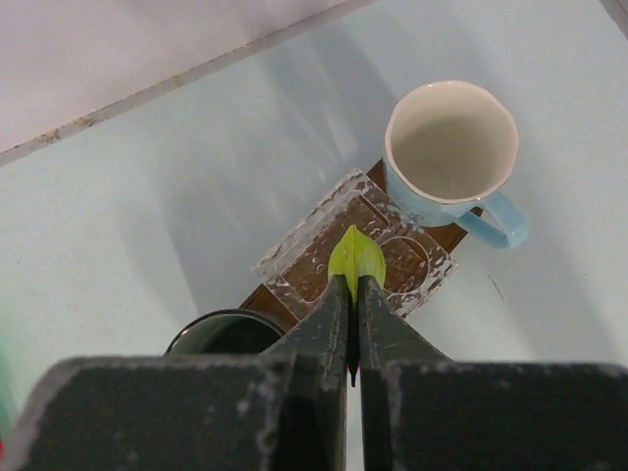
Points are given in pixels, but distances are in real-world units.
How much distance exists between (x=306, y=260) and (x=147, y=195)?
212mm

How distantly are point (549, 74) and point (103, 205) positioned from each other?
454 mm

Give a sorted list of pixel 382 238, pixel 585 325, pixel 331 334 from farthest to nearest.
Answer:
pixel 585 325 → pixel 382 238 → pixel 331 334

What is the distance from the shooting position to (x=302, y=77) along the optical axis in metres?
0.42

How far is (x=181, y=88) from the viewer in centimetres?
43.8

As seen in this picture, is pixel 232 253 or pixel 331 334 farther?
pixel 232 253

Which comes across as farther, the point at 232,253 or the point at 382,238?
the point at 232,253

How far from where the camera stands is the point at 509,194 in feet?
1.24

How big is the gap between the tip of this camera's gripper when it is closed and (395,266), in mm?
139

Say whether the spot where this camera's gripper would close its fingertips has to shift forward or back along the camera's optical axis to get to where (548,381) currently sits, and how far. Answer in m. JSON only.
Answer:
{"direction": "back", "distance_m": 0.117}

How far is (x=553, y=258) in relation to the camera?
362mm

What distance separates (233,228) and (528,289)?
27.5 cm

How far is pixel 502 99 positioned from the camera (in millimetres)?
397

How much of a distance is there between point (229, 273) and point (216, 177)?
0.09 metres

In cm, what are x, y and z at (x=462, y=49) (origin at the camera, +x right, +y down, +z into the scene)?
(15.0, -18.8, 41.2)

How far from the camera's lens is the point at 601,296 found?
1.151ft

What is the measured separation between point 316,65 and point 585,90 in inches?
10.54

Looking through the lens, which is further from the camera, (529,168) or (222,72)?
(222,72)

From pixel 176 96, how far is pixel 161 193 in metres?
0.10

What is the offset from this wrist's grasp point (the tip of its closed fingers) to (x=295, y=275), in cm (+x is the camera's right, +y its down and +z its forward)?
(-2.6, 0.8, 13.1)

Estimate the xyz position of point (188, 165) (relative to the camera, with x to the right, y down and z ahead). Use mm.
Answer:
(-119, -67, 420)

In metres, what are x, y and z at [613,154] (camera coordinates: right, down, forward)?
(0.286, -0.077, 0.374)

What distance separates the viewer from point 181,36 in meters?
0.40

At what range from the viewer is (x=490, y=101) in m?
0.25

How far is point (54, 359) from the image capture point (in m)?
0.40

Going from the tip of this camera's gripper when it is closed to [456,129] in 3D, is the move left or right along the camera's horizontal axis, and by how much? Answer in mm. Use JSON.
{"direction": "right", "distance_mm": 86}

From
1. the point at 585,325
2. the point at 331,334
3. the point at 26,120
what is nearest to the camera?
the point at 331,334
